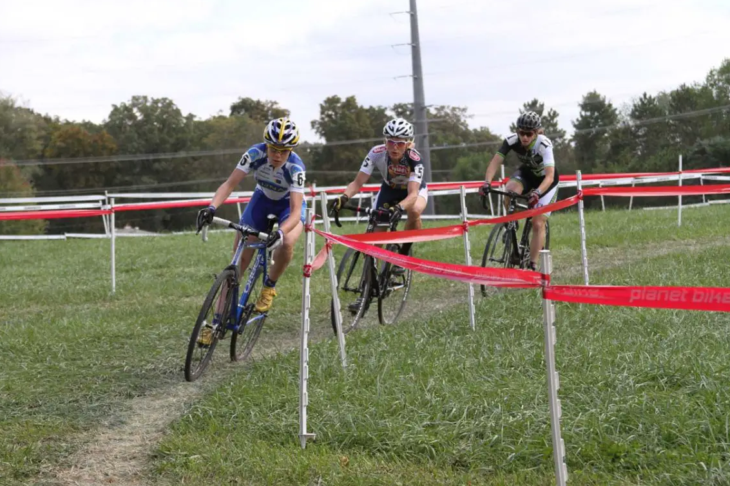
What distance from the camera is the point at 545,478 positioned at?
169 inches

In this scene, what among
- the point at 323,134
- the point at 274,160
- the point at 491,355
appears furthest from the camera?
the point at 323,134

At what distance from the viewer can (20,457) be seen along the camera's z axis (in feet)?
16.5

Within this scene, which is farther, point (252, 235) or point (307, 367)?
point (252, 235)

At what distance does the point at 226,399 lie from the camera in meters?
5.92

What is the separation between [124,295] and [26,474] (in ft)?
23.2

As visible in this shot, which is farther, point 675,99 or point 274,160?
point 675,99

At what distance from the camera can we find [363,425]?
5096mm

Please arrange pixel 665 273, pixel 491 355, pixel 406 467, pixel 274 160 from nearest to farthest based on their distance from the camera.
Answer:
pixel 406 467 < pixel 491 355 < pixel 274 160 < pixel 665 273

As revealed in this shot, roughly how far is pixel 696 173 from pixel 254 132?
4818 cm

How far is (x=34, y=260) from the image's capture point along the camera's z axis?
672 inches

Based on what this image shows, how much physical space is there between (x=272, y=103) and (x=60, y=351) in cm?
6791

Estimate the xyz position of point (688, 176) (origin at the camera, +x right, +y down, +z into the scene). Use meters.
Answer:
(7.27, -1.51, 18.09)

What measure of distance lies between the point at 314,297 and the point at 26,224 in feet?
130

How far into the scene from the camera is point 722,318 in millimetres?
6997

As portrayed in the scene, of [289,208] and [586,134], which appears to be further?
[586,134]

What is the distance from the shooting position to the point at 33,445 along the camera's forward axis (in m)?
5.24

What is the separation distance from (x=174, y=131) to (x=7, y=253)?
4675cm

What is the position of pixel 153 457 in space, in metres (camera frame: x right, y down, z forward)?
(-1.35, 1.37, 5.09)

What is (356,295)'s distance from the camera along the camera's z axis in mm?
10405

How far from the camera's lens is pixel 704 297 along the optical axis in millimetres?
3435

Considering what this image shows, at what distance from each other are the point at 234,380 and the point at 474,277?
9.36 ft

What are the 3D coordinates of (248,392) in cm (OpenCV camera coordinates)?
(-87, 112, 599)
